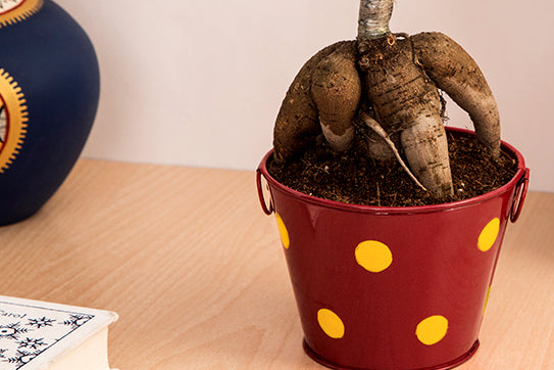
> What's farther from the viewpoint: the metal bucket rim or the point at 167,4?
The point at 167,4 is further away.
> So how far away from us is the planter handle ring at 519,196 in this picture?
Somewhere near 0.851 m.
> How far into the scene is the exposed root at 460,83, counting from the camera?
Its depth is about 0.828 m.
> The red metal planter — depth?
0.795 m, roughly.
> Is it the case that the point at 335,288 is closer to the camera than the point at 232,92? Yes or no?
yes
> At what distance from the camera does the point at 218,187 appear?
1.077 m or so.
